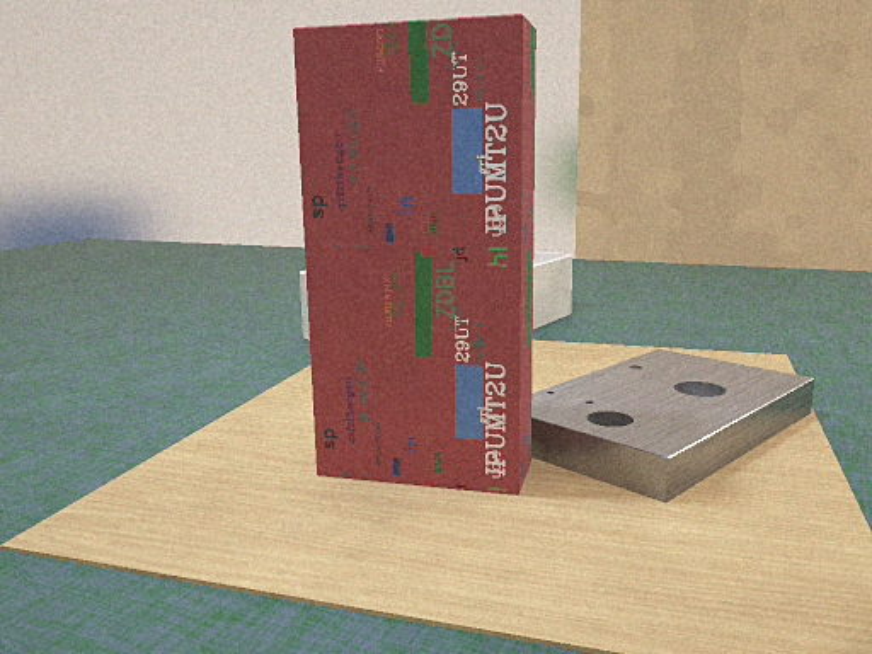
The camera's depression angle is 13°.
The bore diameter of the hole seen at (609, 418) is 2.4 cm.
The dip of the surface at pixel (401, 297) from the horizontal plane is 90°.
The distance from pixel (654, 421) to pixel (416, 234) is 15.8 cm.
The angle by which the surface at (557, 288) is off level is 90°.
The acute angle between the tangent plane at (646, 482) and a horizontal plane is 90°.
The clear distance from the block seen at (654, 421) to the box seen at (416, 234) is 0.7 cm.
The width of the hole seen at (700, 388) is 2.9 cm.
